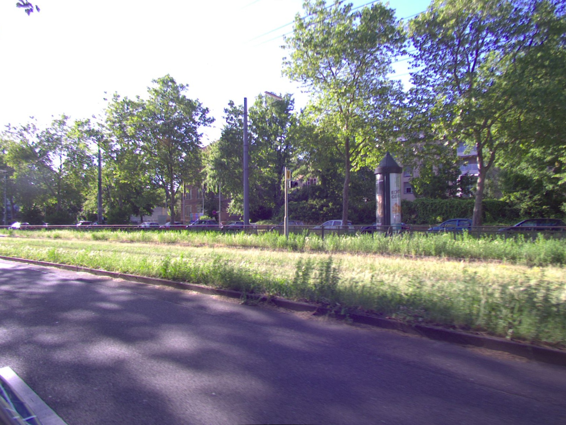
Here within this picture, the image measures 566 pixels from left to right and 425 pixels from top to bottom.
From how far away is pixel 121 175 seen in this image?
132ft

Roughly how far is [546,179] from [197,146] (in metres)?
35.3

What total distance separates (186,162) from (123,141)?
27.6 feet

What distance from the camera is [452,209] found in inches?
1419

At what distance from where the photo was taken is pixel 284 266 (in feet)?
31.5

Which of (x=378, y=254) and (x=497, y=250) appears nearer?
(x=497, y=250)

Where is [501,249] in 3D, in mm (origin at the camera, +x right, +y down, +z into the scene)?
(6150, 1003, 9982)

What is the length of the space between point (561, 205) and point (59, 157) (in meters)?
67.8

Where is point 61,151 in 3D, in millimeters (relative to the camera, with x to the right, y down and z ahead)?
(-34238, -9117, 54317)

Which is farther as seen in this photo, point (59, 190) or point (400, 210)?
point (59, 190)

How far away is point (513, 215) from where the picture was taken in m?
34.2

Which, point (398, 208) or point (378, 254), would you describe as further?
point (398, 208)

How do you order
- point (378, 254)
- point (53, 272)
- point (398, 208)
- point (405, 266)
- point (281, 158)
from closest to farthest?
point (405, 266)
point (53, 272)
point (378, 254)
point (398, 208)
point (281, 158)

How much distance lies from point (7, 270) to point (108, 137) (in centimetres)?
3434

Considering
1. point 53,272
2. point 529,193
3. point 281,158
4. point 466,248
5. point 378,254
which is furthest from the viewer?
point 281,158

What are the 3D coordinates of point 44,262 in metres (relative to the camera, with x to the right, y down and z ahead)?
(-7.56, 1.54, 11.11)

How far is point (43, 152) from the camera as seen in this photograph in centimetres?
5117

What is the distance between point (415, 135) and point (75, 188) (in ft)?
170

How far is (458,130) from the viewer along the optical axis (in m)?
18.3

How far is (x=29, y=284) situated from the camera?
7988mm

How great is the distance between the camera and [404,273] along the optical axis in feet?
25.7

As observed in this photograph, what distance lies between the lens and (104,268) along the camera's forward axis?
8997mm

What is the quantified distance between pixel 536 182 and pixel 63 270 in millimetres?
39611
